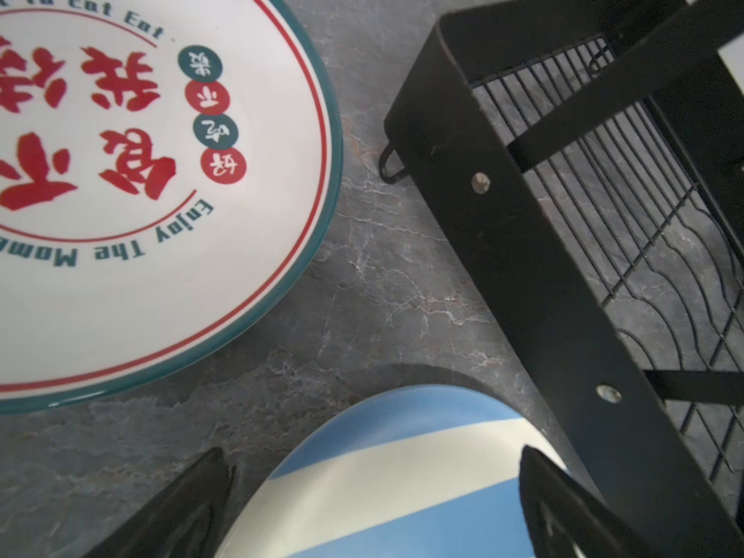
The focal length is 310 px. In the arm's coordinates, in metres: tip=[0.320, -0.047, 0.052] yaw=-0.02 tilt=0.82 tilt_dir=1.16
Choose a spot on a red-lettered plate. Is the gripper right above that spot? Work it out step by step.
Red-lettered plate: at (101, 193)
Going straight down, the gripper lands at: (334, 440)
Error right in the picture ≈ -0.096 m
Error up in the picture ≈ 0.088 m
Picture right, in the arm's axes = (cos(yaw), sin(yaw)) = (cos(-0.02), sin(-0.02)) = (1.000, -0.020)
Picture up, in the arm's axes = (-sin(yaw), cos(yaw)) = (0.020, 1.000)
Move = error right · picture right + error up · picture up = -0.096 · (1.000, -0.020) + 0.088 · (0.020, 1.000) = (-0.094, 0.090) m
New position = tip + move = (0.320, -0.047) + (-0.094, 0.090) = (0.226, 0.043) m
Distance to move = √((-0.094)² + 0.090²) = 0.130 m
Lined up (within 0.02 m)? 0.130 ≥ 0.02, so no
